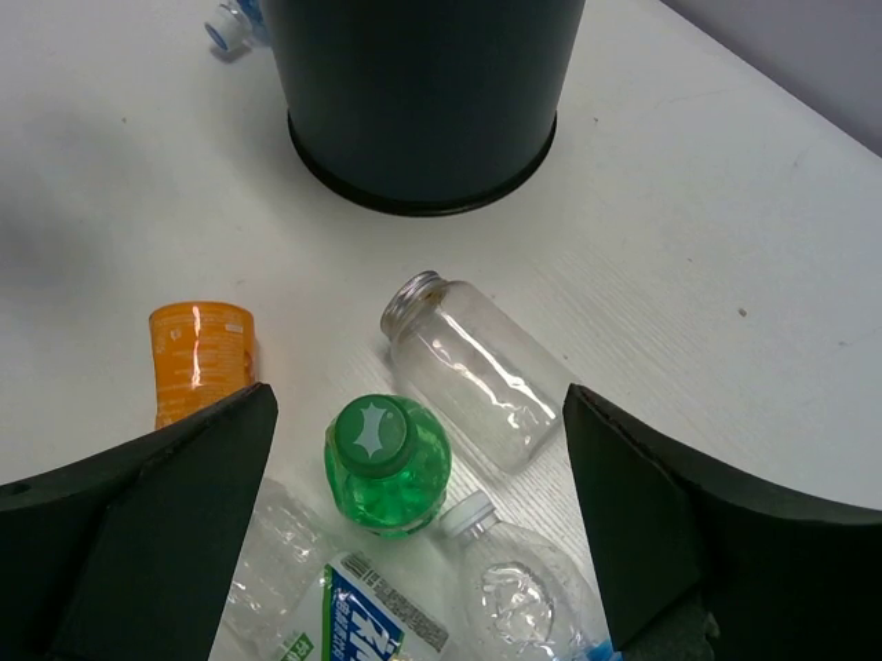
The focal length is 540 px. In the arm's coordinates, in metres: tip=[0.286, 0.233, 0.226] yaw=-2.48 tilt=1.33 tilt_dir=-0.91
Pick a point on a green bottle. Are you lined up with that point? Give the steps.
Green bottle: at (387, 468)
Spot straight below the gripper: (421, 461)
Error right in the picture ~ -0.012 m
Error up in the picture ~ -0.006 m
Picture right, in the arm's axes = (cos(yaw), sin(yaw)) = (cos(-2.48), sin(-2.48)) = (-0.789, -0.614)
Picture up, in the arm's axes = (-sin(yaw), cos(yaw)) = (0.614, -0.789)
Move = error right * picture right + error up * picture up = -0.012 * (-0.789, -0.614) + (-0.006) * (0.614, -0.789) = (0.006, 0.012) m
New position = tip + move = (0.286, 0.233) + (0.006, 0.012) = (0.292, 0.245) m
Distance to move = sqrt(0.006**2 + 0.012**2) = 0.013 m
Lined up (within 0.02 m)? 0.013 < 0.02, so yes
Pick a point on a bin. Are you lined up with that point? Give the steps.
Bin: at (414, 97)
Spot straight below the gripper: (421, 461)
Error right in the picture ~ -0.010 m
Error up in the picture ~ 0.226 m
Picture right, in the arm's axes = (cos(yaw), sin(yaw)) = (cos(-2.48), sin(-2.48)) = (-0.789, -0.614)
Picture up, in the arm's axes = (-sin(yaw), cos(yaw)) = (0.614, -0.789)
Move = error right * picture right + error up * picture up = -0.010 * (-0.789, -0.614) + 0.226 * (0.614, -0.789) = (0.147, -0.172) m
New position = tip + move = (0.286, 0.233) + (0.147, -0.172) = (0.433, 0.061) m
Distance to move = sqrt(0.147**2 + (-0.172)**2) = 0.226 m
Lined up (within 0.02 m)? 0.226 >= 0.02, so no
